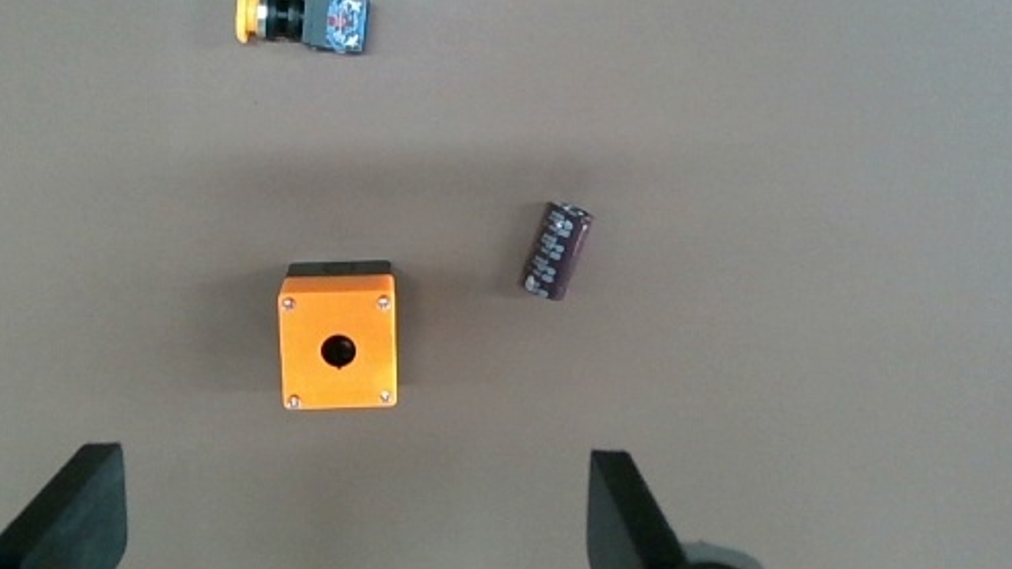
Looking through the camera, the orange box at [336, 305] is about 48.8 cm away.
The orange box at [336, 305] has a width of 7.1 cm.
